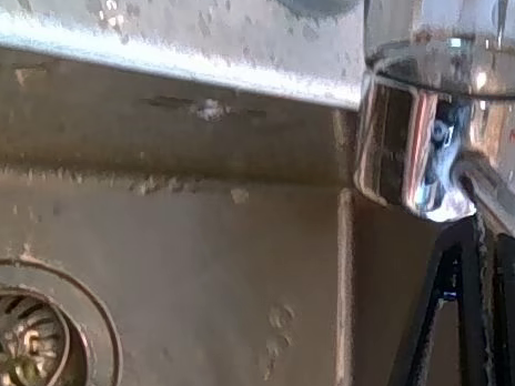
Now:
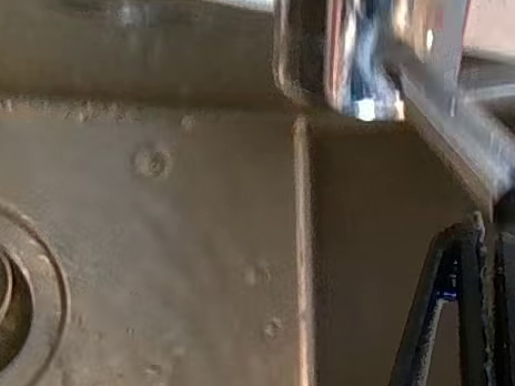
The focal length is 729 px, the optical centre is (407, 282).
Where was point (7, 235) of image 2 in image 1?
[68, 299]
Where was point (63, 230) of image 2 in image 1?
[121, 295]
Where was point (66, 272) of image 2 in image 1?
[119, 334]
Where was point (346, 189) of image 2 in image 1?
[387, 258]
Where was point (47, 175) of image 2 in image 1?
[109, 243]
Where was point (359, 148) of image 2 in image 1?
[401, 219]
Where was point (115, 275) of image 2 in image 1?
[166, 339]
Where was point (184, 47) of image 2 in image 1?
[252, 133]
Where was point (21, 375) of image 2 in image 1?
out of view
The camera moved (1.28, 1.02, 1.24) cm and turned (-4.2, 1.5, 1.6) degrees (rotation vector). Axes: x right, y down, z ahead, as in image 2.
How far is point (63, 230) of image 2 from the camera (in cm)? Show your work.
Same point in image 1: (121, 295)
Lens distortion: small
With the camera's turn undone = (121, 295) rotated by (4.2, -1.5, -1.6) degrees = (98, 250)
Shift in x = 98 - 63 = 35 px
Pixels from centre = 98 - 407 = -309 px
Depth = (focal length * move right - pixels from centre * move ahead) / shift = (729 * 1.28 - (-309) * 1.24) / 35 = (933.12 - (-383.16)) / 35 = 1316.28 / 35 = 37.6 cm
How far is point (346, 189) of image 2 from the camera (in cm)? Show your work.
Same point in image 1: (387, 258)
Lens distortion: small
With the camera's turn undone = (387, 258) rotated by (4.2, -1.5, -1.6) degrees = (366, 205)
Shift in x = 366 - 346 = 20 px
Pixels from centre = 366 - 407 = -41 px
Depth = (focal length * move right - pixels from centre * move ahead) / shift = (729 * 1.28 - (-41) * 1.24) / 20 = (933.12 - (-50.84)) / 20 = 983.96 / 20 = 49.2 cm
